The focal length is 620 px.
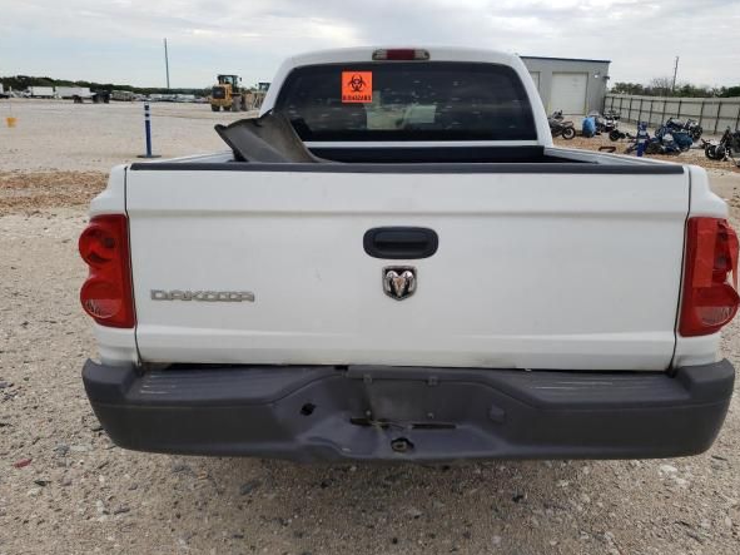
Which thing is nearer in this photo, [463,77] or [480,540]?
[480,540]

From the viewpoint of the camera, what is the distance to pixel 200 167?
2145 mm

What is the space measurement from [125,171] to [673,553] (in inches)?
104

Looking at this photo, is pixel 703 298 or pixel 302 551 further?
pixel 302 551

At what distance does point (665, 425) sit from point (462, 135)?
2.46 metres

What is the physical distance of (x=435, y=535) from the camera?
272 centimetres

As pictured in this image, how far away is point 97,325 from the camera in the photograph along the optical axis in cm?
231

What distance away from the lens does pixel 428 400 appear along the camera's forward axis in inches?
87.5

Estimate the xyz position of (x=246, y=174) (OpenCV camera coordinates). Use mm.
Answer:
(-426, -353, 2140)

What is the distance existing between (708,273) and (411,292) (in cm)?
101

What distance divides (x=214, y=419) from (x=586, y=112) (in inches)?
2238

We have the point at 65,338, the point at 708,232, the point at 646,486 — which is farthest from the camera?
the point at 65,338

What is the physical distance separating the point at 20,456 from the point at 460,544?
2329 mm

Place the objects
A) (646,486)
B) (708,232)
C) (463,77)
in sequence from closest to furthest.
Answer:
(708,232), (646,486), (463,77)

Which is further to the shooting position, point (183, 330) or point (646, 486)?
point (646, 486)

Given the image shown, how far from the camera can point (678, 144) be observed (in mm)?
22346

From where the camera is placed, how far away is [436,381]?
2.19 m

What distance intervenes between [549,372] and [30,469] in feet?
8.66

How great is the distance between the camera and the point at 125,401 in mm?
2215

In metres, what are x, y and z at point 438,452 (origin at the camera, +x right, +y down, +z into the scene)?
(0.24, 0.61, 2.18)

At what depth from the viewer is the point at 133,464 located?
10.7 ft

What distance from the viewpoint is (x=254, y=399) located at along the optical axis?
215 centimetres

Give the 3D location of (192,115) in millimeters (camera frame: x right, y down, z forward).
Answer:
(-12363, -11233, 43331)
